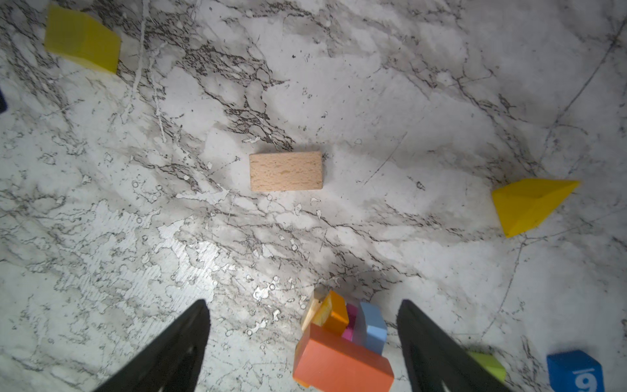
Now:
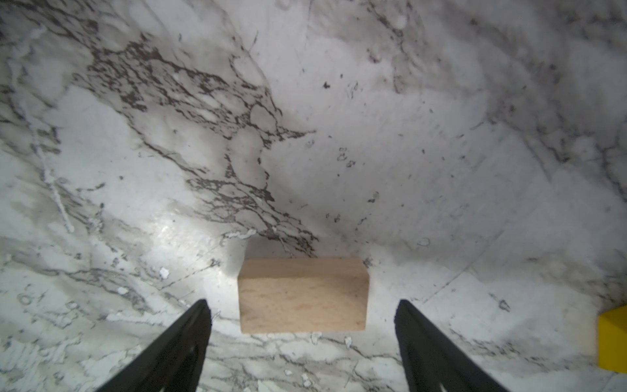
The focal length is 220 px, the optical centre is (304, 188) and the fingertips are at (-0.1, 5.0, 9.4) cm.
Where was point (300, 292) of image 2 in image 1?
[283, 162]
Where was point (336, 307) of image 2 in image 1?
[304, 172]
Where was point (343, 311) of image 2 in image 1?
[308, 174]
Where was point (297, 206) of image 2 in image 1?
[282, 122]
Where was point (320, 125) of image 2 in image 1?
[292, 76]
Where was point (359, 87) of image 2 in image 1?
[310, 56]
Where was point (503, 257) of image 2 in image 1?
[411, 150]
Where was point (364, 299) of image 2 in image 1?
[320, 167]
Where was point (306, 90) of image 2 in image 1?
[284, 60]
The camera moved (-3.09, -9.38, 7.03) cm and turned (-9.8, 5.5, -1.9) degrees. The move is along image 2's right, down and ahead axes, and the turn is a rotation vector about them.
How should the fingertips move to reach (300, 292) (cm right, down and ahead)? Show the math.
In image 1: (283, 162)
Lens distortion: small
Without the rotation = (283, 162) rotated by (9.8, -5.5, 1.9) degrees = (262, 121)
Parallax in y = 121 - 292 = -171 px
Pixels from centre = 121 - 188 = -67 px
Depth = (focal length * move down - pixels from centre * move ahead) / parallax = (220 * (-9.38) - (-67) * 7.03) / (-171) = (-2063.6 - (-471.01)) / (-171) = -1592.59 / (-171) = 9.3 cm
Right of the camera ≈ -0.2 cm
Down from the camera ≈ 4.1 cm
Offset = (right, down, depth) - fingertips = (-0.2, 4.1, 9.3) - (-0.1, 5.0, 9.4) = (-0.1, -0.9, -0.1) cm
Between the fingers? yes
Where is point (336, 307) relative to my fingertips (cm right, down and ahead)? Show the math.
In image 1: (304, 172)
Lens distortion: small
Without the rotation = (304, 172) rotated by (9.8, -5.5, 1.9) degrees = (284, 133)
Parallax in y = 133 - 307 = -174 px
Pixels from centre = 133 - 188 = -55 px
Depth = (focal length * move down - pixels from centre * move ahead) / parallax = (220 * (-9.38) - (-55) * 7.03) / (-174) = (-2063.6 - (-386.65)) / (-174) = -1676.95 / (-174) = 9.6 cm
Right of the camera ≈ 1.4 cm
Down from the camera ≈ 4.9 cm
Offset = (right, down, depth) - fingertips = (1.4, 4.9, 9.6) - (-0.1, 5.0, 9.4) = (1.5, -0.1, 0.2) cm
Between the fingers? yes
